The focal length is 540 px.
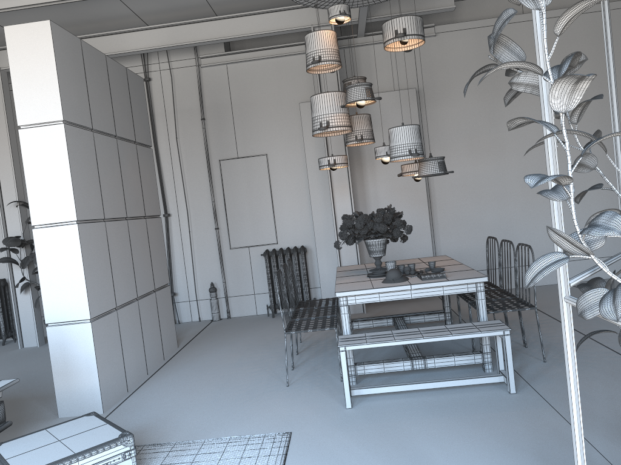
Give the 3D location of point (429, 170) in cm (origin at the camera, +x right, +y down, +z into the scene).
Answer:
(111, -58, 499)

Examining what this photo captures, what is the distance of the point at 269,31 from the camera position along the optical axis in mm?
7114

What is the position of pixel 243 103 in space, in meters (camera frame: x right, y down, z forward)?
(-0.98, -1.90, 7.87)

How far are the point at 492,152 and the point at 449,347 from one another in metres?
3.58

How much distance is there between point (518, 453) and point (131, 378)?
11.6 ft

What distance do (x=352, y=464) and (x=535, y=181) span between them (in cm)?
242

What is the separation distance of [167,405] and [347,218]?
2.46 metres

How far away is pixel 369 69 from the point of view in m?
7.74

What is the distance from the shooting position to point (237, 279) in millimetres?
8021

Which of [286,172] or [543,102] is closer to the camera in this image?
[543,102]

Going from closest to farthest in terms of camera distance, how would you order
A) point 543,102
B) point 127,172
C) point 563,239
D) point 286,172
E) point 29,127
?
point 563,239 < point 543,102 < point 29,127 < point 127,172 < point 286,172

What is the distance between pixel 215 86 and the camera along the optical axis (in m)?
7.89

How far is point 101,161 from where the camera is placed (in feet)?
16.3

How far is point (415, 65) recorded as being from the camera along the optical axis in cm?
770

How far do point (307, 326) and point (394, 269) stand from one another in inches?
36.2

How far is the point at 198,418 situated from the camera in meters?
4.13

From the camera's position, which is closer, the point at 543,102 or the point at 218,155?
the point at 543,102

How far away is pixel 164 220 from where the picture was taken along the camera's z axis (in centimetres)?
804

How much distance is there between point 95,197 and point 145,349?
5.57 ft

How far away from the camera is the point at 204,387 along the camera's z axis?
4.85m

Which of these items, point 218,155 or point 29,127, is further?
point 218,155

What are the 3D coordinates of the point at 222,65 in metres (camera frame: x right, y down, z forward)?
(-1.28, -2.44, 7.86)

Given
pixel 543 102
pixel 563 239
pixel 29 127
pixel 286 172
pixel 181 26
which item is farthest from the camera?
pixel 286 172
